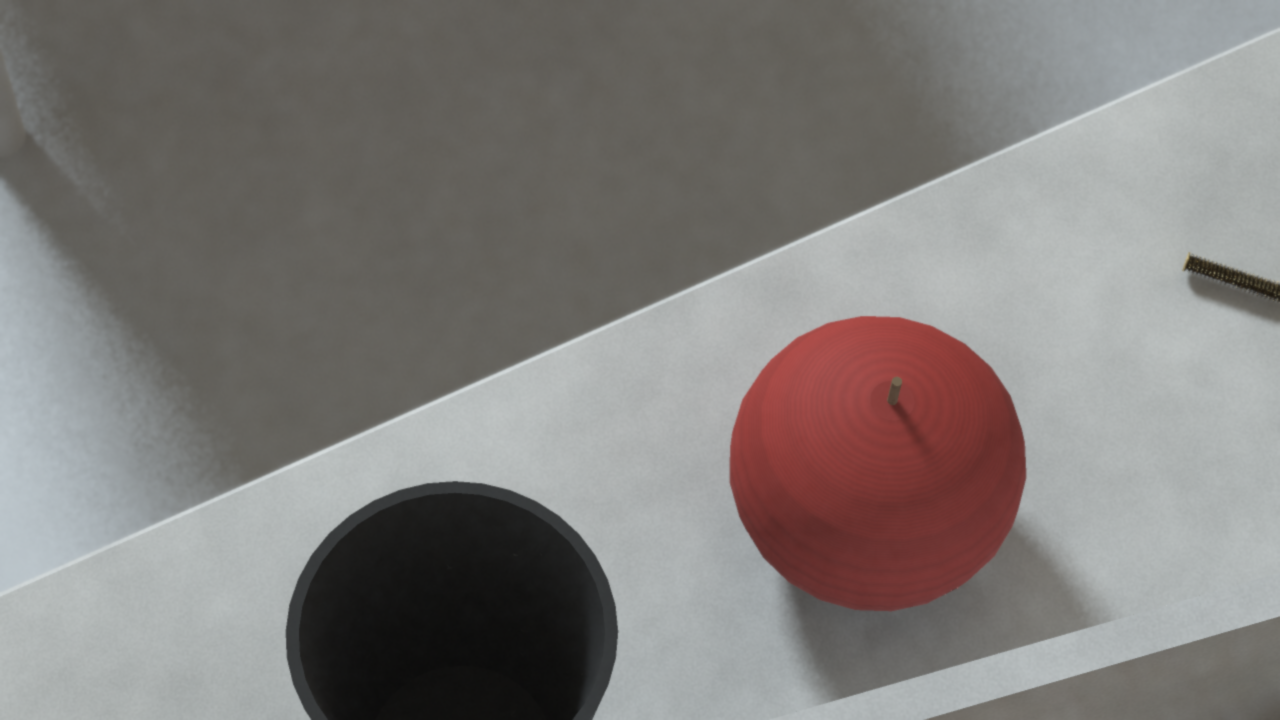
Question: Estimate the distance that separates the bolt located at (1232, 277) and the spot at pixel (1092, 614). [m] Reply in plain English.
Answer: About 0.109 m.

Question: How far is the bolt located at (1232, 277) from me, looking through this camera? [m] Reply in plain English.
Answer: That's 0.780 m.

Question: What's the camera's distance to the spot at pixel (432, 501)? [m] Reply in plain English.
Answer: 0.658 m from the camera.

